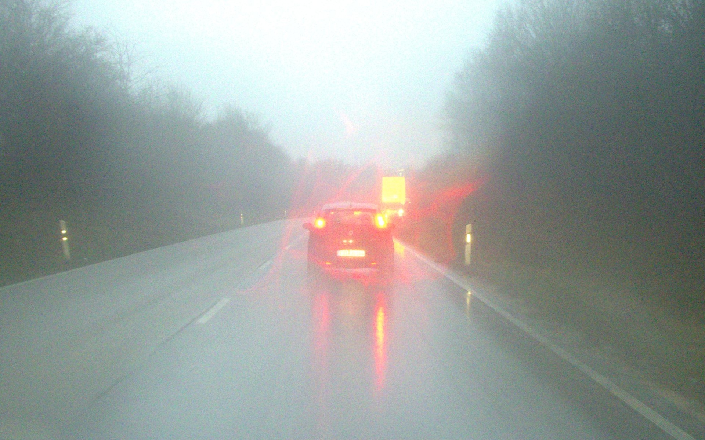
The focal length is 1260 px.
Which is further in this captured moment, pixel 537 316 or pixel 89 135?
pixel 89 135

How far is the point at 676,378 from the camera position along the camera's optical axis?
431 inches

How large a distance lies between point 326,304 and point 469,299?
21.8 ft

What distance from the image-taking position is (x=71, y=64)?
148 ft

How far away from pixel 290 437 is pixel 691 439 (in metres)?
2.59

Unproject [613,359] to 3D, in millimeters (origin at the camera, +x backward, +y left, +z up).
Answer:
(-12120, -2536, -1384)

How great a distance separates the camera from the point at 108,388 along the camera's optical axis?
10.0 m

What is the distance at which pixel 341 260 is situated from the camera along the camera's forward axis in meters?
23.1

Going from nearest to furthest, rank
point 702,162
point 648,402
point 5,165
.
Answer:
point 648,402, point 702,162, point 5,165

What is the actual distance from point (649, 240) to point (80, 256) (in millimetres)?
18806

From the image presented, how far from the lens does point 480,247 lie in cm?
2906

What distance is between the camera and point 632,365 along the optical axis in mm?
12032

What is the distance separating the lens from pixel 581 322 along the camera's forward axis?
1597cm

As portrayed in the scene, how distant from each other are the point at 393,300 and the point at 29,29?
25879mm

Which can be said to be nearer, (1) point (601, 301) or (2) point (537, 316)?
(2) point (537, 316)

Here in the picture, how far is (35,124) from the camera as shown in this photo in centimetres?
4251

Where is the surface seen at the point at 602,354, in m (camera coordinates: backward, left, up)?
(-12.70, -2.55, -1.39)

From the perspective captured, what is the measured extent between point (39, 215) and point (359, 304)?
62.8 feet

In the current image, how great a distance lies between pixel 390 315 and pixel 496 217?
6815 millimetres

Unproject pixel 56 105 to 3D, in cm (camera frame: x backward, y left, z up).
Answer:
(-4406, 1028, 384)

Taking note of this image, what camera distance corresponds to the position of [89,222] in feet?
94.0

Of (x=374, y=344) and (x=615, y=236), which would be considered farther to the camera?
(x=615, y=236)

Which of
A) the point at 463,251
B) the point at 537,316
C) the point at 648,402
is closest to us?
the point at 648,402
